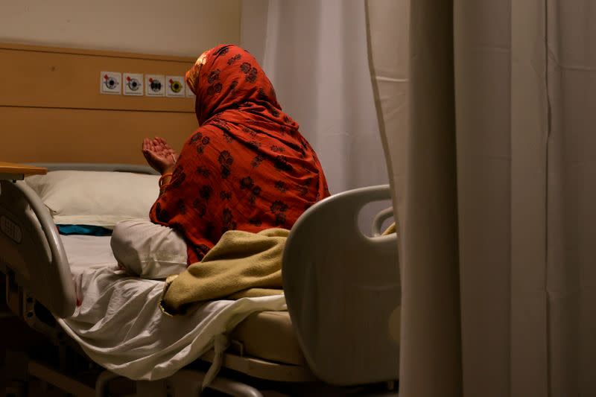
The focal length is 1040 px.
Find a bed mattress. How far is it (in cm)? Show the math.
Location: (141, 320)
Edges: (78, 298), (295, 360)
Size in pixels = √((295 − 78)² + (360 − 298)²) = 226 px
Actual size ≈ 70.3 cm
Distance = focal length × actual size ÷ size in pixels = 1040 × 70.3 ÷ 226 = 323.5 cm
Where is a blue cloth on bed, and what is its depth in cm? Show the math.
Location: (83, 230)
Edges: (58, 229), (111, 232)
Size in pixels = √((111 − 58)² + (232 − 229)²) = 53 px
Actual size ≈ 23.1 cm
Distance = focal length × actual size ÷ size in pixels = 1040 × 23.1 ÷ 53 = 453.3 cm
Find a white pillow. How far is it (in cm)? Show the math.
Location: (95, 196)
Edges: (27, 182), (156, 197)
Size in pixels = √((156 − 27)² + (197 − 182)²) = 130 px
Actual size ≈ 60.0 cm
Distance = focal length × actual size ÷ size in pixels = 1040 × 60.0 ÷ 130 = 480.0 cm
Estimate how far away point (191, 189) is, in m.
3.410
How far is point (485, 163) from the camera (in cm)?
211.6
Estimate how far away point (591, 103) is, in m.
2.163
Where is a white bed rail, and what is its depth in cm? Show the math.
Location: (345, 290)
Edges: (334, 195), (354, 383)
Size in pixels = √((354 − 334)² + (383 − 195)²) = 189 px
Actual size ≈ 51.9 cm
Distance = focal length × actual size ÷ size in pixels = 1040 × 51.9 ÷ 189 = 285.6 cm
